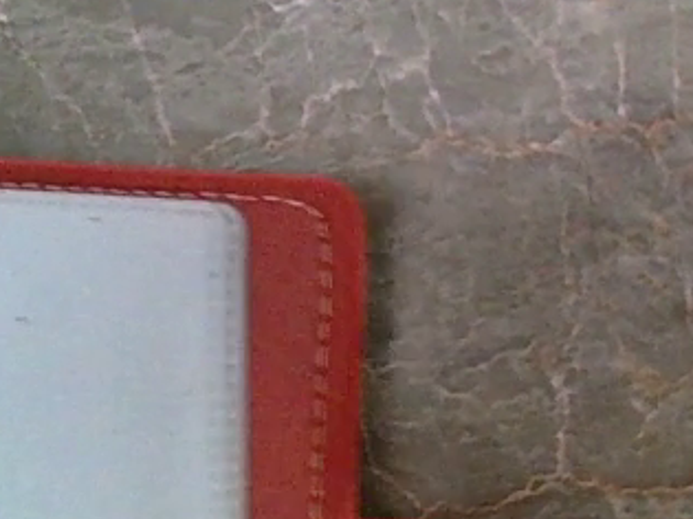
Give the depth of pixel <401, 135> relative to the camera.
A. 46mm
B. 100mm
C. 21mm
B
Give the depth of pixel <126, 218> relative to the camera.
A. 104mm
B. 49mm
A
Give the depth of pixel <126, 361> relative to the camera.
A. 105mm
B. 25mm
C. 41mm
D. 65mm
A
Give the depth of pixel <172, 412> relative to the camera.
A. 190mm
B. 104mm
B
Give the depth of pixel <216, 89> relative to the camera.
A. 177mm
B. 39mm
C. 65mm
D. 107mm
D
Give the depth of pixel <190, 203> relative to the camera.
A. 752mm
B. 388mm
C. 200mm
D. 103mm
D
